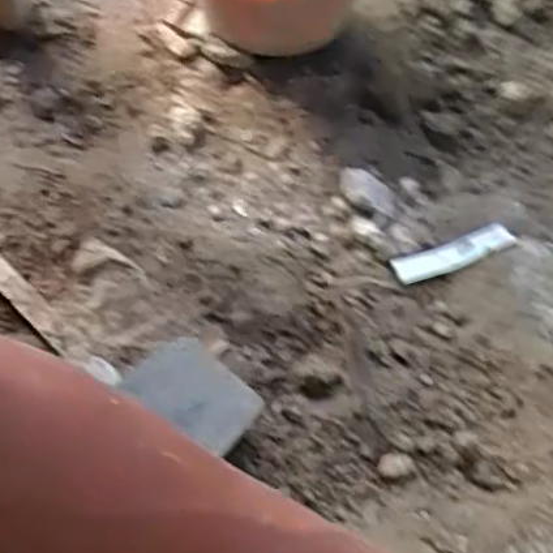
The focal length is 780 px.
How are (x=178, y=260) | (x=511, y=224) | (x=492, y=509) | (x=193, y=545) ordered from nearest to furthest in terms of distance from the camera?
(x=193, y=545) → (x=492, y=509) → (x=178, y=260) → (x=511, y=224)

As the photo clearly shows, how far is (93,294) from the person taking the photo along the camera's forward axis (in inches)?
25.81

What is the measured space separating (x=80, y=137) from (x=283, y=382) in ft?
1.056

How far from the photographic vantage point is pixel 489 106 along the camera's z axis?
0.834 meters

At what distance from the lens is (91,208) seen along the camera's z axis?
2.281 feet

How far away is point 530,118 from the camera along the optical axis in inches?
32.54

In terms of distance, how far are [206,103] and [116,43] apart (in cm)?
12.8

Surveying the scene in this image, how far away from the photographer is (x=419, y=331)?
2.244 feet

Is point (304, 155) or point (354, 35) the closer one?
point (304, 155)

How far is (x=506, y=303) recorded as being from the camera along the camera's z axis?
2.312 feet

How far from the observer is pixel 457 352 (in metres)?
0.684

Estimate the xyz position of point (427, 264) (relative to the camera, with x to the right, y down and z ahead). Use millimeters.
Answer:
(136, -11, 715)

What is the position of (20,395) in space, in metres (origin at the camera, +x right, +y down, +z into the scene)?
(-0.101, 0.047, 0.301)

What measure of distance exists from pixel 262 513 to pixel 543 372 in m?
0.393

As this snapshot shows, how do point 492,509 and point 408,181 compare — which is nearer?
point 492,509

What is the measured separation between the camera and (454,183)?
2.569 feet

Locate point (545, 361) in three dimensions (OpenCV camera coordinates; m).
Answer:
(0.230, 0.073, 0.682)

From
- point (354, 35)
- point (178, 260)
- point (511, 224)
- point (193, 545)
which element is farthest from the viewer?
point (354, 35)

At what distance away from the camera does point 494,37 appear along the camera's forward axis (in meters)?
0.873

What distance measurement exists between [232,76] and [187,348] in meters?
0.337

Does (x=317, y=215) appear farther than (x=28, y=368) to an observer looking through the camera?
Yes

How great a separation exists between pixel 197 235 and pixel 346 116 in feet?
0.712

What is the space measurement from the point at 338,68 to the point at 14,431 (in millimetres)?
623
